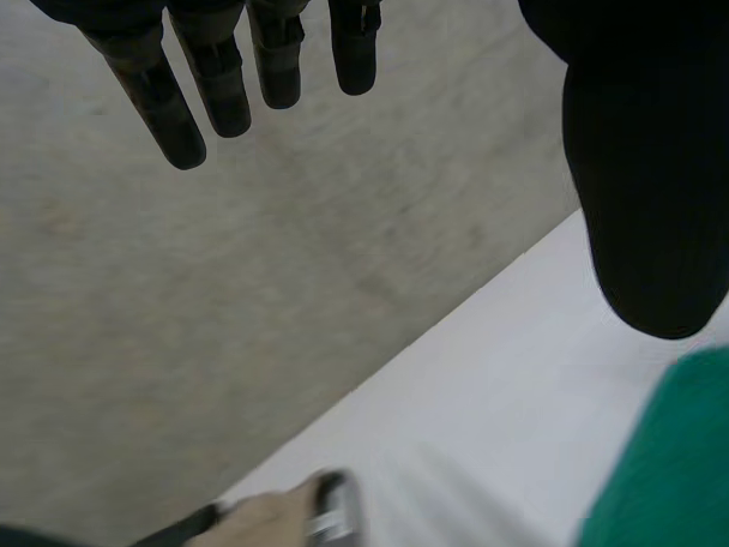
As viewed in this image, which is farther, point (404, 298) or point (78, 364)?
point (404, 298)

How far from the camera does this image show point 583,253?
1.960 ft

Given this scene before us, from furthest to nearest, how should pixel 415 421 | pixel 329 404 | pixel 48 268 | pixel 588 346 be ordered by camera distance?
pixel 329 404 > pixel 48 268 > pixel 415 421 > pixel 588 346

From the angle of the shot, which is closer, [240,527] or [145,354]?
[240,527]

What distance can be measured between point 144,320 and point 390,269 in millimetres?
338

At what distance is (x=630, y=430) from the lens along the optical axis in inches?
11.88

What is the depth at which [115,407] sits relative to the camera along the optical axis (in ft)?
1.936

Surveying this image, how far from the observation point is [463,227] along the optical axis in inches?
28.65

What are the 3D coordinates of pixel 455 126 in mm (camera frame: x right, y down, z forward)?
(140, -227, 724)

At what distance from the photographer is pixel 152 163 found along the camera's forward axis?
60.3 centimetres

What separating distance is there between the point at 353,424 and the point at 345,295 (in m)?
0.184

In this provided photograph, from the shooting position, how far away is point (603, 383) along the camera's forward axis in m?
0.355

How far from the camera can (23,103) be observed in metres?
0.562

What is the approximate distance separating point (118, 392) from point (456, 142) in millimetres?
588

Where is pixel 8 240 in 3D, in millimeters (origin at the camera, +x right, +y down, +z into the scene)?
(-420, -39, 558)

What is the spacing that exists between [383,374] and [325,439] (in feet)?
0.406

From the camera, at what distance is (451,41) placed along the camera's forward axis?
722mm

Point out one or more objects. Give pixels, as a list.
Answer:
- towel (682, 462)
